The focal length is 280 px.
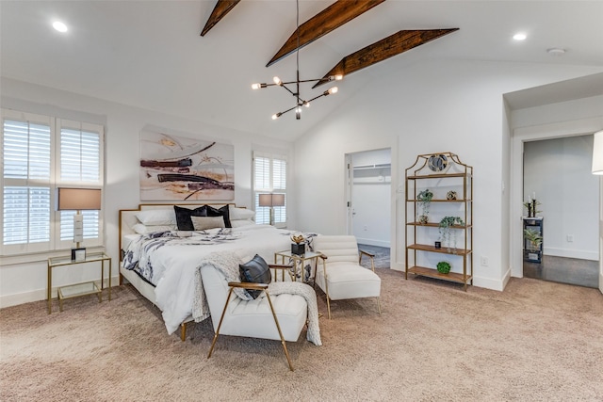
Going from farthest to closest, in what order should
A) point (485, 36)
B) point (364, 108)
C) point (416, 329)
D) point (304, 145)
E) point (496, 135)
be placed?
point (304, 145) > point (364, 108) > point (496, 135) > point (485, 36) > point (416, 329)

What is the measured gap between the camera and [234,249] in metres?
3.06

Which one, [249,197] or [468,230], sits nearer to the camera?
[468,230]

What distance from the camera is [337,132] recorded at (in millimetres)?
5859

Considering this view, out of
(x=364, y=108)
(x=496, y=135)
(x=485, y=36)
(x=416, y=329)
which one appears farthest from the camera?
(x=364, y=108)

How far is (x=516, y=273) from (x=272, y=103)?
5.10 m

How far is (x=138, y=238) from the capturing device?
3.69 m

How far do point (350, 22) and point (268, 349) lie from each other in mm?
4018

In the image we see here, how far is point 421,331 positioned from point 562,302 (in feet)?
7.13

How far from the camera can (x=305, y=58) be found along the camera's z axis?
172 inches

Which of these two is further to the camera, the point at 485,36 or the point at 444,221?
the point at 444,221

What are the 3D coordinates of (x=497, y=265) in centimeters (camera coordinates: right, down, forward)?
(276, 92, 396)

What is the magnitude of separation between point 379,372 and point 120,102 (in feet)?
15.3

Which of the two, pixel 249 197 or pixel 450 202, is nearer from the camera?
pixel 450 202

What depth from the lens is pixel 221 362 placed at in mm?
2219

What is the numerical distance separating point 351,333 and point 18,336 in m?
3.14

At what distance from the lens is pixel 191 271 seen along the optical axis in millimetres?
2496

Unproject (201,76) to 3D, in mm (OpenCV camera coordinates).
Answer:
(-1473, -1826, 4109)

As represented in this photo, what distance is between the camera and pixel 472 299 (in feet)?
11.7

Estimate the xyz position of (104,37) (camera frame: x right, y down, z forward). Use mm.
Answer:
(-2201, -1828, 3121)

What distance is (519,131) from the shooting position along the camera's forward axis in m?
4.43

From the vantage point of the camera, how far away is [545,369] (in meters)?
2.13

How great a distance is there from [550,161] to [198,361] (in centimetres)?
737
